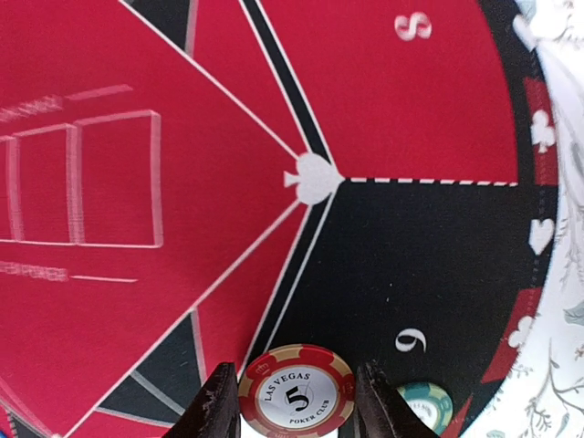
Query: Can you measure the spot at pixel (142, 328) to the spot at pixel (346, 139)?
Options: 9.6 cm | 21.8 cm | 14.5 cm
Result: 9.6 cm
Query: How much distance separates the camera from the spot at pixel (211, 140)?
Options: 9.2 cm | 5.0 cm | 1.5 cm | 2.8 cm
Result: 9.2 cm
Query: If I'm looking through this camera, how far away is the spot at pixel (505, 121)?
Options: 1.0 cm | 4.4 cm | 2.1 cm | 9.2 cm
Result: 9.2 cm
Query: is the spot at pixel (437, 107) further away than 20 cm from cam
Options: Yes | No
Result: No
Query: Straight-line distance, the spot at pixel (143, 382) to the spot at pixel (505, 121)?
Options: 17.1 cm | 28.4 cm
Result: 17.1 cm
Query: In this picture, how far from the camera is the spot at pixel (346, 139)?
Options: 41.1 cm | 9.3 cm | 19.5 cm
Result: 9.3 cm
Query: How far does the camera sit from the spot at pixel (143, 382)?
Options: 20.5 cm | 2.6 cm | 5.1 cm | 10.2 cm
Result: 10.2 cm
Query: Compute the depth of the spot at pixel (50, 280) in camera coordinates.
Options: 5.9 cm | 3.5 cm | 9.8 cm
Result: 9.8 cm
